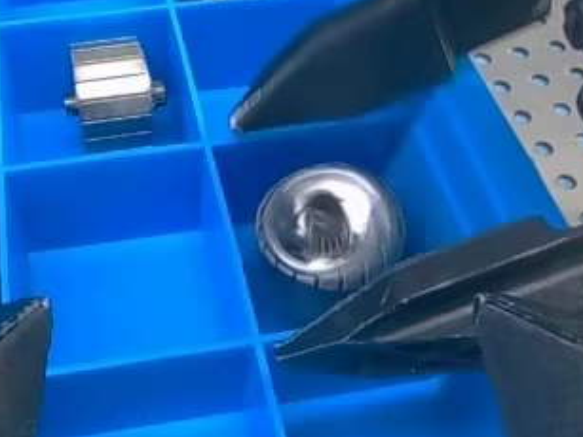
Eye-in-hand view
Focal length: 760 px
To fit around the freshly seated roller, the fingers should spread 35 mm.
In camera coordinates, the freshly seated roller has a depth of 186 mm.
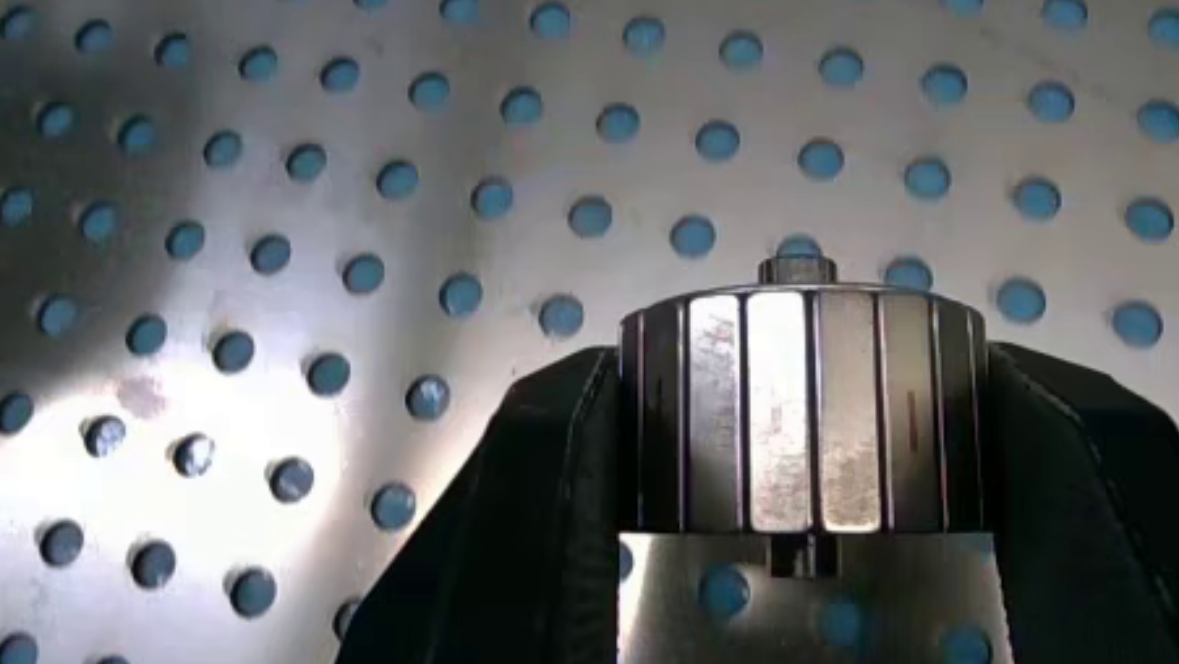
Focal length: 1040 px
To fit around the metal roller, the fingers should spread 32 mm.
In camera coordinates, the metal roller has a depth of 89 mm.
